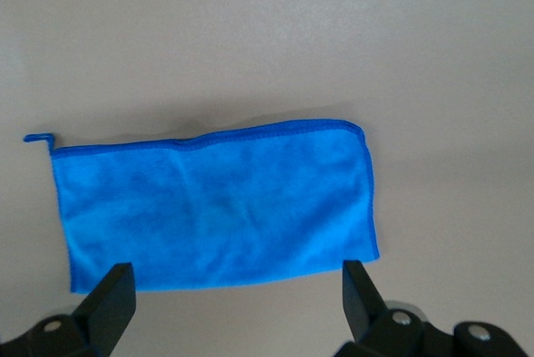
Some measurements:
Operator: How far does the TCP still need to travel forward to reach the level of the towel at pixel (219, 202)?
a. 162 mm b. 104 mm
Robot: a
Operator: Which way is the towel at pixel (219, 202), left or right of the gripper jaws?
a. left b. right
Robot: a
